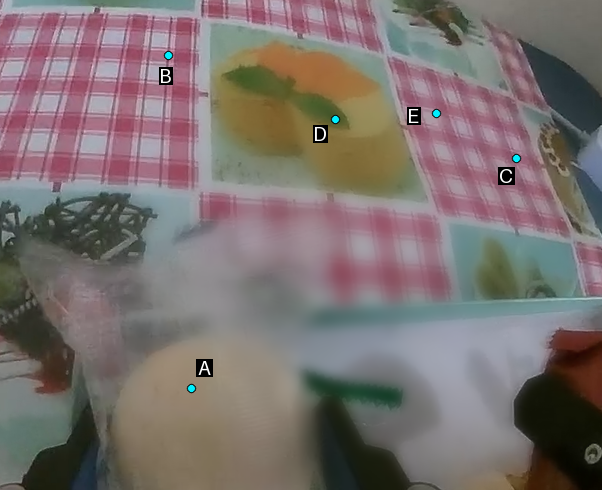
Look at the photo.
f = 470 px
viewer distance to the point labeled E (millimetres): 285
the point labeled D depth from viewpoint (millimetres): 247
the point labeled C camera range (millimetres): 299
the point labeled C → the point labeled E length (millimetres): 69
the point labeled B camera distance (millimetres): 230
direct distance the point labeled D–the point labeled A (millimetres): 188
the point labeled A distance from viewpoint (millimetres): 93
